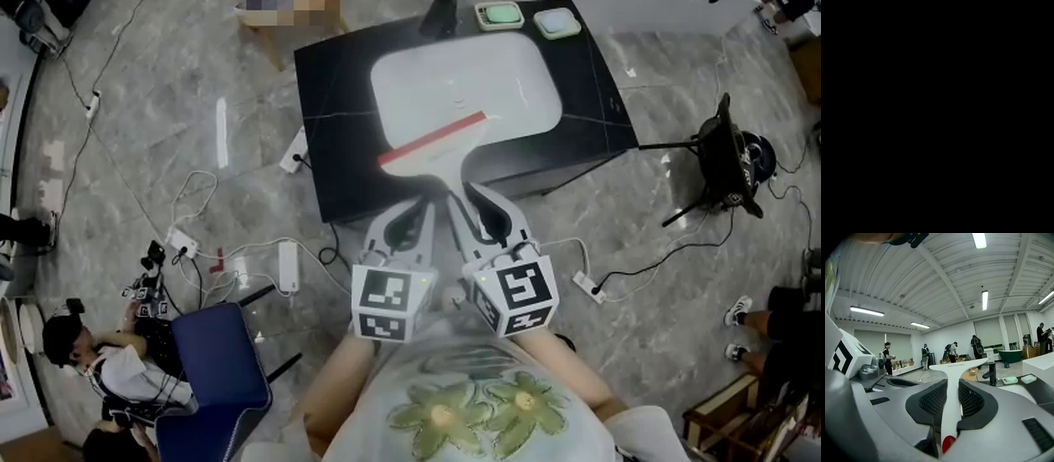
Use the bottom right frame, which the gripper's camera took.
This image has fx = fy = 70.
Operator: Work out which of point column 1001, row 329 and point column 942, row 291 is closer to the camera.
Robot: point column 942, row 291
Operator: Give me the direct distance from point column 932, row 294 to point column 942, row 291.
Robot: ~0.33 metres
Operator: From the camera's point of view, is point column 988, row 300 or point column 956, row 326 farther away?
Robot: point column 956, row 326
